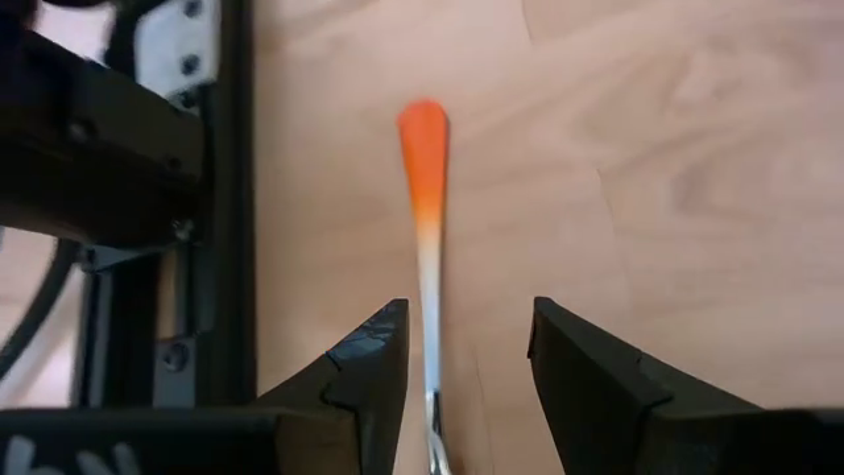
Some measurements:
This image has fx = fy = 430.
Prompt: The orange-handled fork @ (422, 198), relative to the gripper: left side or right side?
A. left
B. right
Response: A

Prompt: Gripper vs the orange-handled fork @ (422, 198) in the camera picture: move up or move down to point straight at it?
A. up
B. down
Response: A

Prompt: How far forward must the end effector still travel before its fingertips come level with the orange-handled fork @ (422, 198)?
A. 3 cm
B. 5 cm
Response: B

